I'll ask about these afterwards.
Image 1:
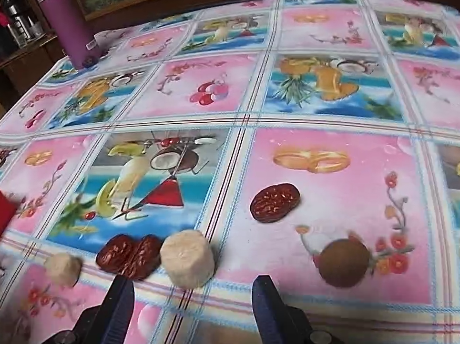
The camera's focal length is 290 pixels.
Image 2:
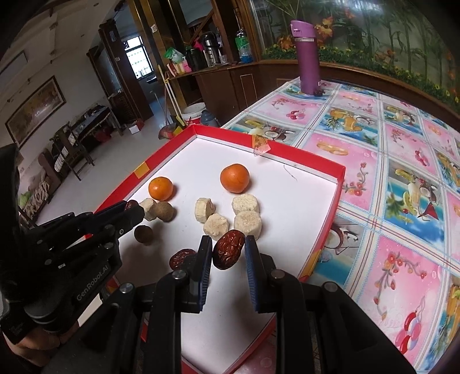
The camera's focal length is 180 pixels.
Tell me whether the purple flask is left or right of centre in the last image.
right

